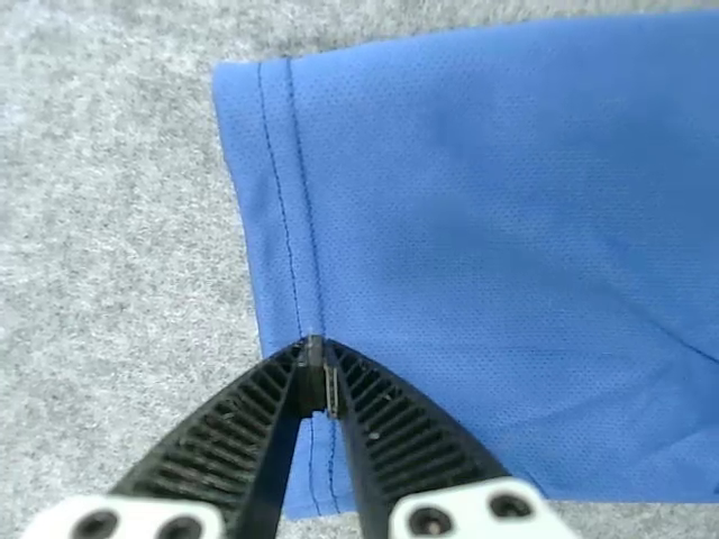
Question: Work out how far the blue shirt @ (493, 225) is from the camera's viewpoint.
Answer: ~143 mm

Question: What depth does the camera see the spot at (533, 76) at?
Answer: ~129 mm

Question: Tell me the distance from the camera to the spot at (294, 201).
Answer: ~142 mm

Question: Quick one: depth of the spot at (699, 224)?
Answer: ~139 mm

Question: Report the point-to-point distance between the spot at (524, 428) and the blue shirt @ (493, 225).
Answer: ~64 mm

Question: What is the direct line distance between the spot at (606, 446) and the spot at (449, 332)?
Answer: ~60 mm

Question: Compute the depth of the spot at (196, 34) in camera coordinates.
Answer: ~146 mm

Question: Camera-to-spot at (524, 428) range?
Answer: ~157 mm

